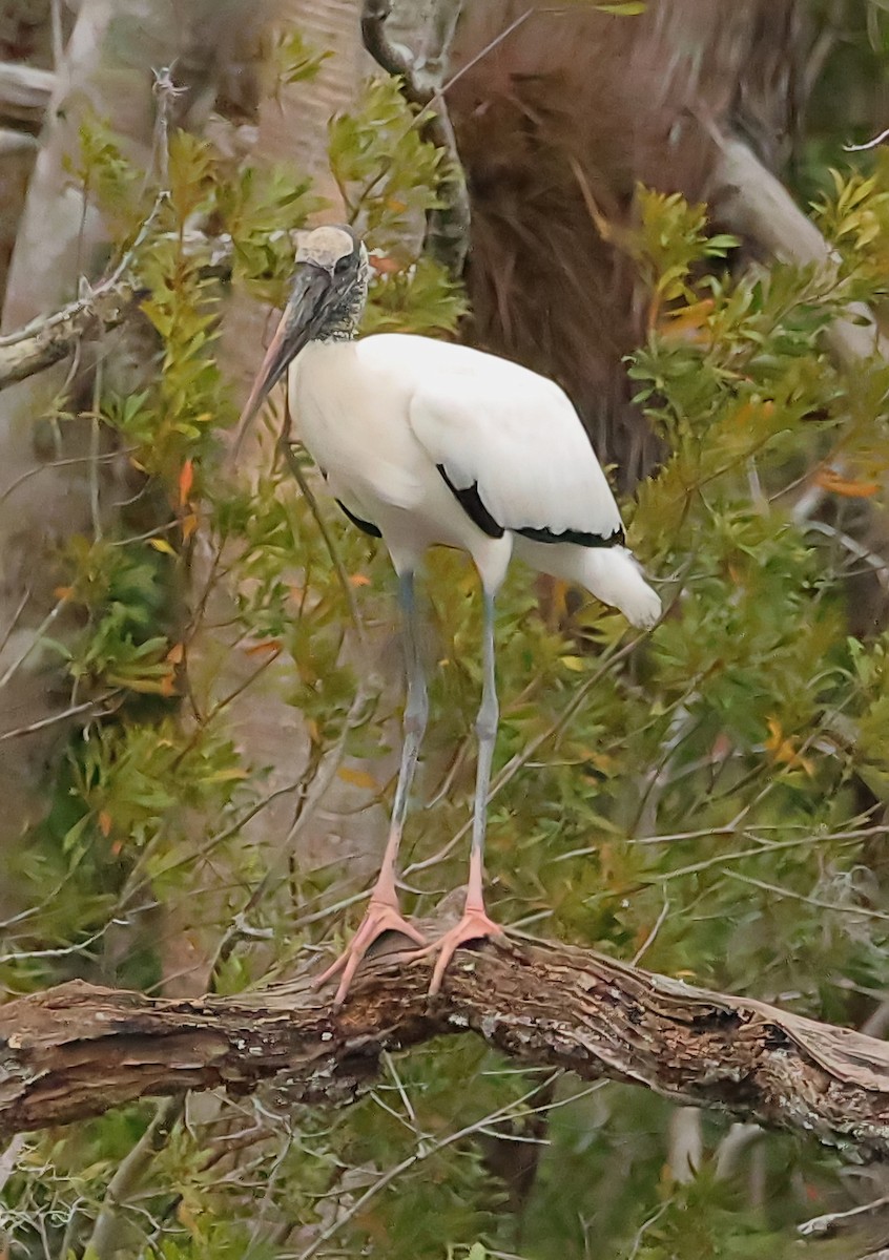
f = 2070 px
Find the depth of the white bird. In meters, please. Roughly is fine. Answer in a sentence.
As far as I can tell, the white bird is 2.3 metres from the camera.

